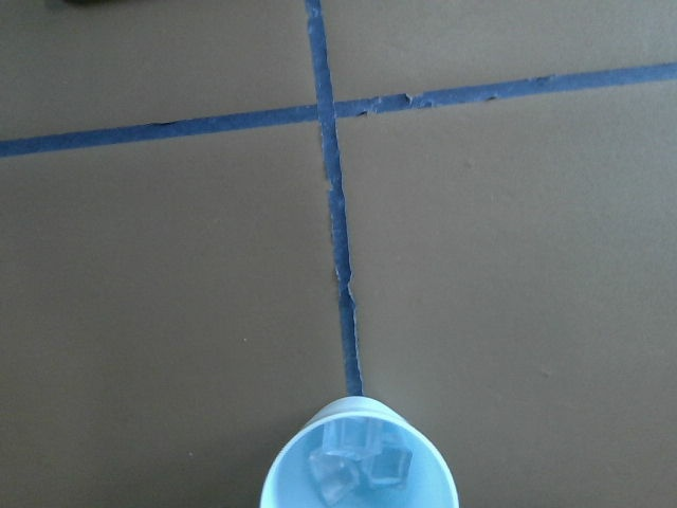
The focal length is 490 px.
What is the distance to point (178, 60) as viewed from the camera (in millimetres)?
295

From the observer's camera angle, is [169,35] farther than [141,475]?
Yes

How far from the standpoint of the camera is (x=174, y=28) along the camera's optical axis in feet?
0.973

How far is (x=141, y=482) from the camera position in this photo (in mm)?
275

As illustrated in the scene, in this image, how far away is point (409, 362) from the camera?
278 mm

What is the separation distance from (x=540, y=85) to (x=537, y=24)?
3.8 centimetres

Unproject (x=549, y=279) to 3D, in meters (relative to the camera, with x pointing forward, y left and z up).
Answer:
(0.280, -0.120, -0.016)

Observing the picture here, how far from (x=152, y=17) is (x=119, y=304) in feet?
0.572

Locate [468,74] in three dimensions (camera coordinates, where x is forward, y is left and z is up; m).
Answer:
(0.291, -0.076, 0.106)

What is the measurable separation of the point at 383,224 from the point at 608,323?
14.0 cm

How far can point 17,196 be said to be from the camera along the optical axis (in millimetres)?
290

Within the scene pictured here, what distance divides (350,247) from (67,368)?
17.8 cm

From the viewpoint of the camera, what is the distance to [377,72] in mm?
292

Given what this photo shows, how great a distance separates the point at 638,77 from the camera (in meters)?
0.289

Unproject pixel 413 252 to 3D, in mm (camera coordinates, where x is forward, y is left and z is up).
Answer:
(283, -42, 0)

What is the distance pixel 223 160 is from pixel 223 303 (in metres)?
0.084

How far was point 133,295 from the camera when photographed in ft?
0.932

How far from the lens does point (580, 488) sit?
0.271 m

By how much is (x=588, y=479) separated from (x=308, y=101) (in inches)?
10.56

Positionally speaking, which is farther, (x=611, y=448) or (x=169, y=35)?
(x=169, y=35)
